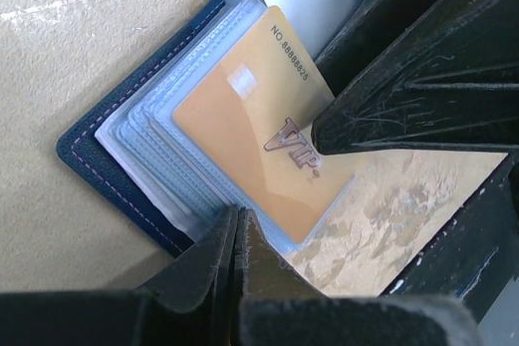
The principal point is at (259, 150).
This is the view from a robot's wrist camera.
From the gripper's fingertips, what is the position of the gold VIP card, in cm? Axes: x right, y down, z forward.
(0.5, -3.7, -1.2)
